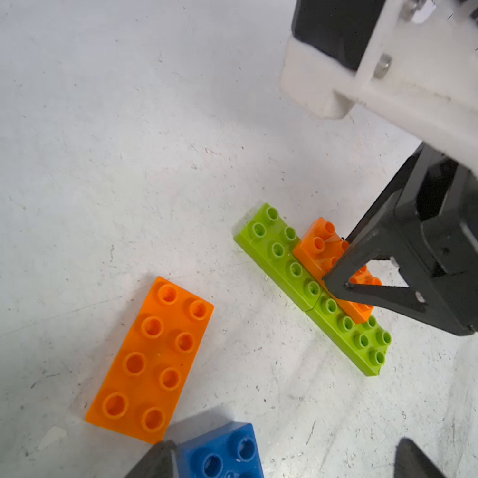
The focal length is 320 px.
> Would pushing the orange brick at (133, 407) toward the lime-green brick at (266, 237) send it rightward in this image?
Yes
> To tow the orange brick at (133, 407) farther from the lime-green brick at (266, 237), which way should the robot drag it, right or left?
Left
